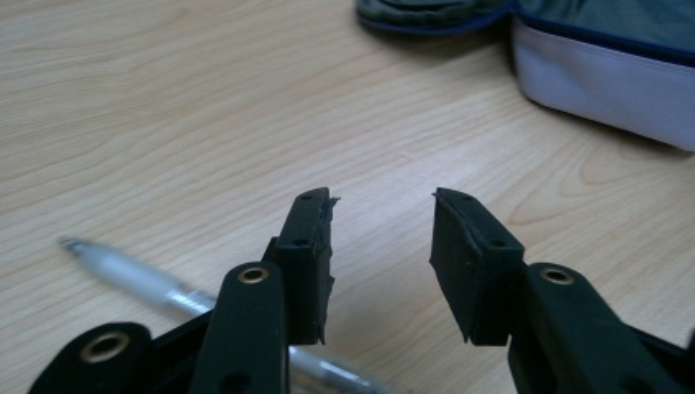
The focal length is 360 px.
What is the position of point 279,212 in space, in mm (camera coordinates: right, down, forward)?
(-29, 6, 152)

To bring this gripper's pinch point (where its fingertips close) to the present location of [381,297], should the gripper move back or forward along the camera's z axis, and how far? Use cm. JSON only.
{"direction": "forward", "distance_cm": 2.0}

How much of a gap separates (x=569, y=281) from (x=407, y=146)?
11.5cm

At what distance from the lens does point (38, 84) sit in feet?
0.621

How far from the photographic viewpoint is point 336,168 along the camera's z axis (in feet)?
0.544

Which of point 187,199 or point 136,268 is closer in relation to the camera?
point 136,268

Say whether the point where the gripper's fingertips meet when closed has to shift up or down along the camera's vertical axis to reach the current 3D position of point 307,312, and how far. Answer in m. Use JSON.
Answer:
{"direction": "down", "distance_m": 0.017}

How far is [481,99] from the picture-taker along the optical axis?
194mm

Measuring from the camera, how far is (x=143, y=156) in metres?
0.165

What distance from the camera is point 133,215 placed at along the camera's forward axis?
149mm

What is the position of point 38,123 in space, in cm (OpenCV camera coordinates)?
(-15.3, -3.6, 17.4)

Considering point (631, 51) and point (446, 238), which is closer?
point (446, 238)

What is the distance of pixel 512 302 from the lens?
0.074 m

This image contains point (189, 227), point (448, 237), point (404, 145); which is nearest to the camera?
point (448, 237)

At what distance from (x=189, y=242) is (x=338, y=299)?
0.212 feet

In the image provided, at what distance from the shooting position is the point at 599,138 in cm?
18.1

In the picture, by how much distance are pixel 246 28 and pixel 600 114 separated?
0.678 ft

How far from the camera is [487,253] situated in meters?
0.071

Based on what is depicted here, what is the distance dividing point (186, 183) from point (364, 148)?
0.083m

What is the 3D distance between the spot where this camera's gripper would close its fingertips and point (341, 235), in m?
0.037

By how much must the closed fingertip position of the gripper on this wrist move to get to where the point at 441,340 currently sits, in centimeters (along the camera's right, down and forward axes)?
(2.4, 4.3, 1.3)

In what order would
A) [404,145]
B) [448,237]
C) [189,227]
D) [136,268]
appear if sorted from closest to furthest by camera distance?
[448,237] → [136,268] → [189,227] → [404,145]

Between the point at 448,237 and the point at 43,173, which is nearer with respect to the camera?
the point at 448,237

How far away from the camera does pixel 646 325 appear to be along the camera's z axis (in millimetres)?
131

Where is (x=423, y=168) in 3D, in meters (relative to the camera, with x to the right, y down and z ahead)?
(0.036, -0.014, 0.167)

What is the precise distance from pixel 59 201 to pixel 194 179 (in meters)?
0.056
